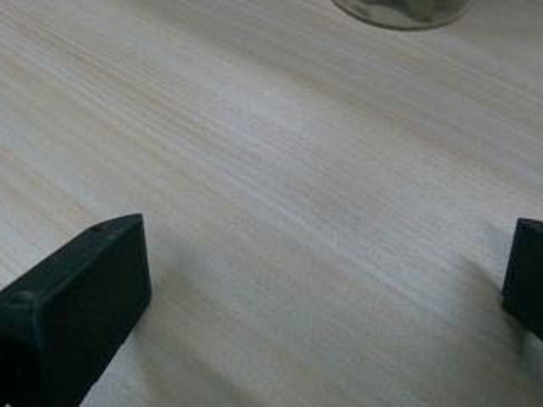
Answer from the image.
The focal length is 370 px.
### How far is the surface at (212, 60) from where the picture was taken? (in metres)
Roughly 0.139m from the viewpoint.

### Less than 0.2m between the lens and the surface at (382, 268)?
yes

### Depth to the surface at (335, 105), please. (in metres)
It's 0.126m away.

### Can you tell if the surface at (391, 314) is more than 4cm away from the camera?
yes

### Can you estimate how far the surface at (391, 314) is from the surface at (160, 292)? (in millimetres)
Looks like 61mm.

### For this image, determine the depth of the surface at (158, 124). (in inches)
That's 4.9in.

